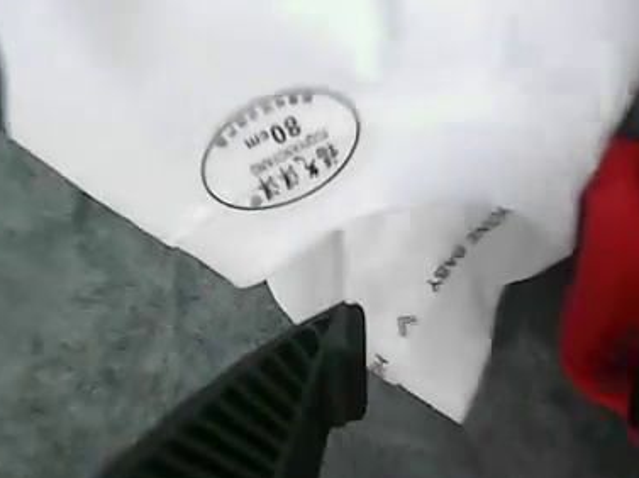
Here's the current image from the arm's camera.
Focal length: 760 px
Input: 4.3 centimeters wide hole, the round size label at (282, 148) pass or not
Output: Yes.
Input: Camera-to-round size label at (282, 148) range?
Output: Approx. 17.9 centimeters.
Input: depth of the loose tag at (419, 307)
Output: Approx. 18.2 centimeters.
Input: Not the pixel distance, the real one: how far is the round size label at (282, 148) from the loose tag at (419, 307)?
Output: Approx. 5.0 centimeters.
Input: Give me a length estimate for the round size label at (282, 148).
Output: Approx. 3.9 centimeters.
